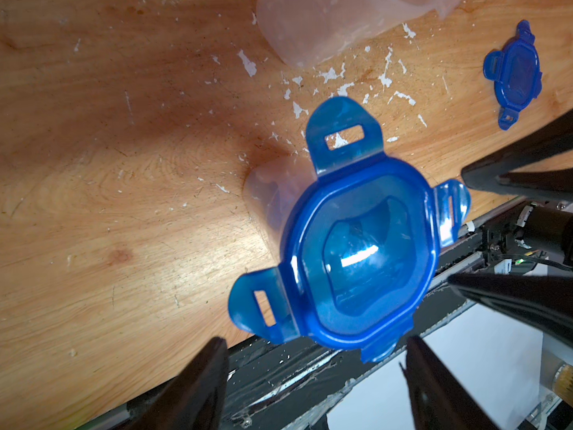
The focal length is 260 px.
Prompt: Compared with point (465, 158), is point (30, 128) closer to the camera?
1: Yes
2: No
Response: 1

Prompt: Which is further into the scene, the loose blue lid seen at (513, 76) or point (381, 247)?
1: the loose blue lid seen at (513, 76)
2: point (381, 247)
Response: 1

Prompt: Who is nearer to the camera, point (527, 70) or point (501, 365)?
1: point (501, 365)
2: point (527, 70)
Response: 2

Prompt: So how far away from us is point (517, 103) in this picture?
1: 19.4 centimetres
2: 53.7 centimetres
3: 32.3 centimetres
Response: 3

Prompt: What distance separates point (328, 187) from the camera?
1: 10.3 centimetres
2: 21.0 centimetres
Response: 1

